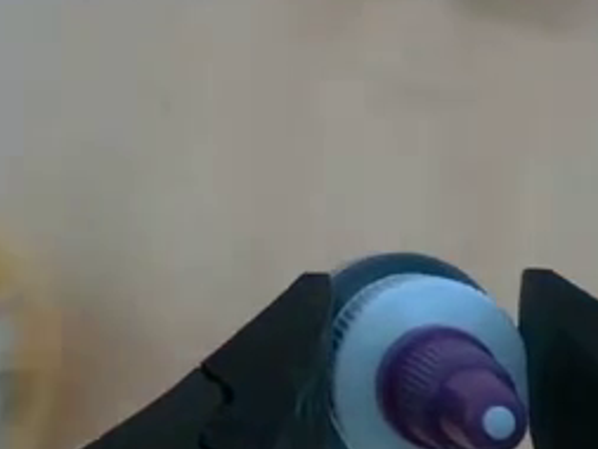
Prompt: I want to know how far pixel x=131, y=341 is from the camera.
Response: 0.250 m

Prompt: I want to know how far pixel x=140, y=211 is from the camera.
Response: 0.259 m

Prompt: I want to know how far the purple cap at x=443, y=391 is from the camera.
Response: 0.085 m

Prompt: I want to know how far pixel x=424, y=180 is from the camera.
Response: 0.276 m

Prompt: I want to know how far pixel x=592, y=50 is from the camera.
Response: 0.297 m

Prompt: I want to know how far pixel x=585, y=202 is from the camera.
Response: 0.283 m

